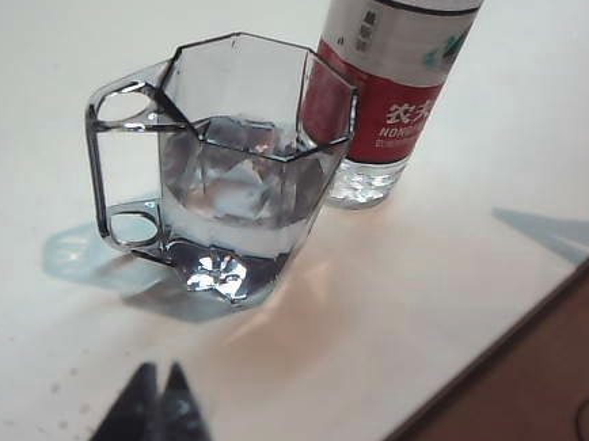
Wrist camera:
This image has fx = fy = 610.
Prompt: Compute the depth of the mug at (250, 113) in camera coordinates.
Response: About 28.7 cm

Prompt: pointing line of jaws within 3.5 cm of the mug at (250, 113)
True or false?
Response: False

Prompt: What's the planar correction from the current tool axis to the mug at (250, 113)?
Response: Right: 2.1 cm / down: 4.8 cm

